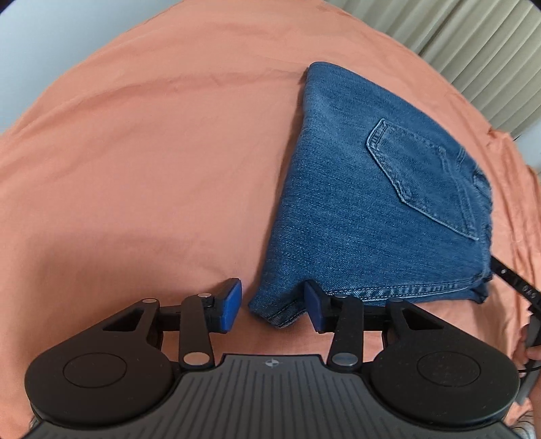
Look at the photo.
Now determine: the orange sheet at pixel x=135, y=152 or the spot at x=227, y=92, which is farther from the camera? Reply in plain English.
Comparing how far the orange sheet at pixel x=135, y=152 and the spot at x=227, y=92 are from the camera, the farther is the spot at x=227, y=92.
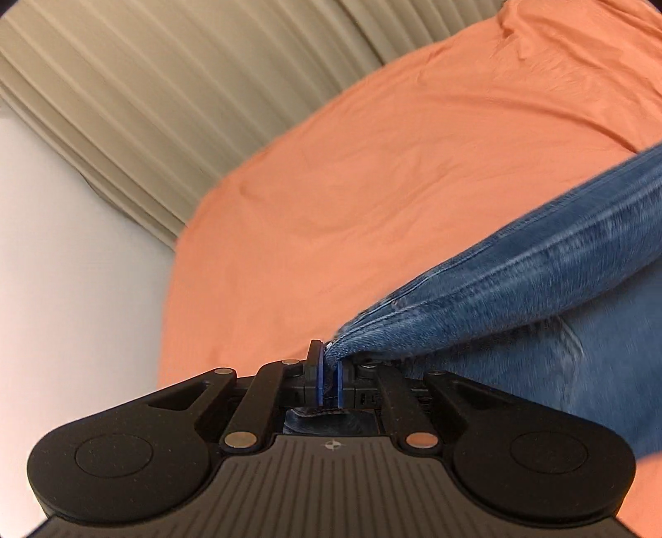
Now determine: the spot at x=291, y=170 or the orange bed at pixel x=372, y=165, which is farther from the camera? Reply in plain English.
Comparing how far the spot at x=291, y=170 and the orange bed at pixel x=372, y=165 are from the camera, the farther is the spot at x=291, y=170.
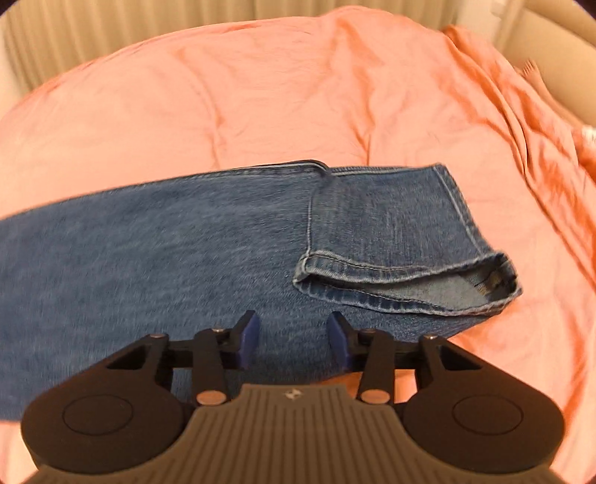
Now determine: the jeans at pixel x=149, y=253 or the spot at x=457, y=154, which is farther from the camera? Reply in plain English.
Comparing how far the jeans at pixel x=149, y=253 and the spot at x=457, y=154 are from the camera, the farther is the spot at x=457, y=154.
